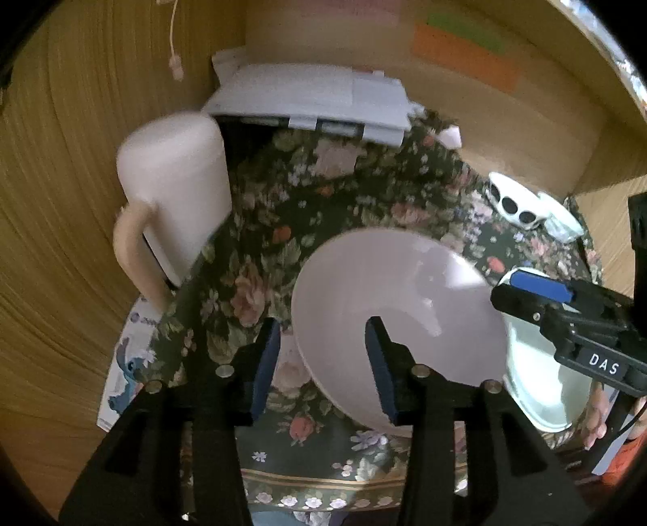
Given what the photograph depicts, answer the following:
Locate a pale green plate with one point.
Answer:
(542, 389)

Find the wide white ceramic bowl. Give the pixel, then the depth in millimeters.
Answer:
(388,308), 193 millimeters

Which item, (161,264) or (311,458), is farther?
(161,264)

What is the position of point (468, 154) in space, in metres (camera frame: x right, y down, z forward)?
(0.280, -0.205, 0.382)

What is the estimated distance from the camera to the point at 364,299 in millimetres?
188

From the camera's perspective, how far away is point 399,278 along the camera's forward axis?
195mm

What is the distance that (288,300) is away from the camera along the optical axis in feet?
0.670

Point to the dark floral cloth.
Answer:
[259,243]

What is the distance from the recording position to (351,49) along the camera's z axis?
27.2cm

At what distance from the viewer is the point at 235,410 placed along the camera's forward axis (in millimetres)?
61

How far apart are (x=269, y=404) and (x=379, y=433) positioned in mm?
83

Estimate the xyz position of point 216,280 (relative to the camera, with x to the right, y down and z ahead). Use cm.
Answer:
(-8.0, 1.4, 17.4)

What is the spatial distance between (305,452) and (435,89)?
0.491 meters

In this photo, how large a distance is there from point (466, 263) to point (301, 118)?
0.637 ft

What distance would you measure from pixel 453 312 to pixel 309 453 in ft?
0.506

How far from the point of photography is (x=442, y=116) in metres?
0.337

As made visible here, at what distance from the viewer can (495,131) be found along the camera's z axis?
33.0cm

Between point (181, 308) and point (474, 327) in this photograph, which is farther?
point (474, 327)

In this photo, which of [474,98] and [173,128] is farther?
[474,98]

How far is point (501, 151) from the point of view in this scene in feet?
1.177
